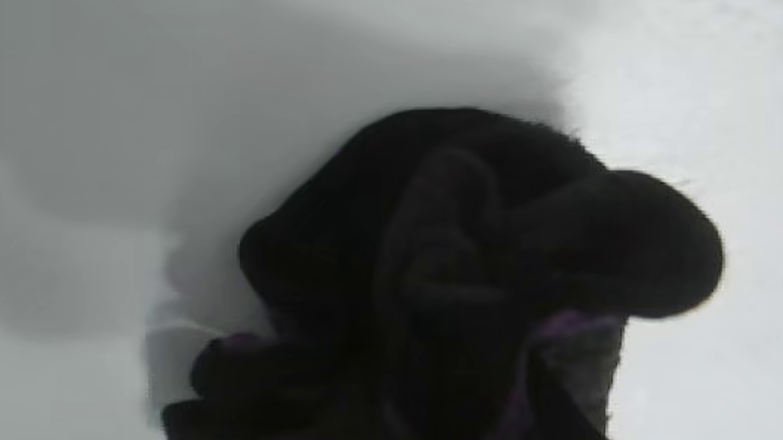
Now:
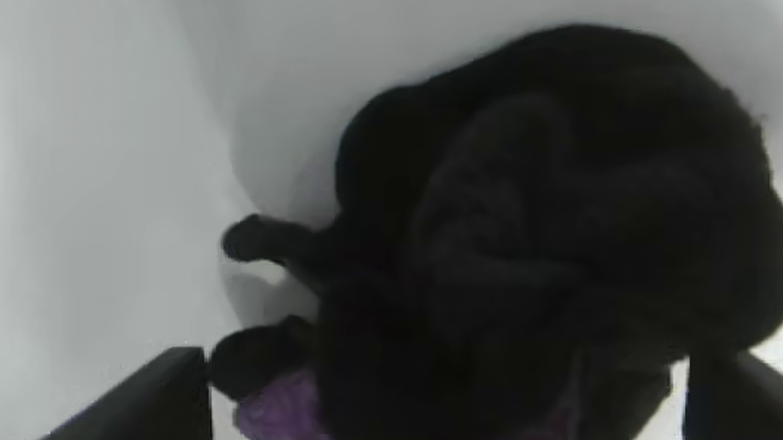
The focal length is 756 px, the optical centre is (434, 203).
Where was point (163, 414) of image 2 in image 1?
on the gripper
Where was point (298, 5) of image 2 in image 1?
out of view
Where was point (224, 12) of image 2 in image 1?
out of view
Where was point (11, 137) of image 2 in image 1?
out of view
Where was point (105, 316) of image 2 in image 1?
out of view
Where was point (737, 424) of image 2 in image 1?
on the gripper
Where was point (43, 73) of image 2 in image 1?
out of view
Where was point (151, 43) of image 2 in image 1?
out of view
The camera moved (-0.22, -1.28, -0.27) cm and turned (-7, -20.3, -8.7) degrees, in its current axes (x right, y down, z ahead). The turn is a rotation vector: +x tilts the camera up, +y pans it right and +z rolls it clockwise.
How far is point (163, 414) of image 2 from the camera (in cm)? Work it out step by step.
Match in image 1: it moves with the camera, so can't triangulate
Depth ≈ 10.2 cm
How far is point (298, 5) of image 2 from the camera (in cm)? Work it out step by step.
Match in image 1: out of view, so can't triangulate
Depth ≈ 14.5 cm
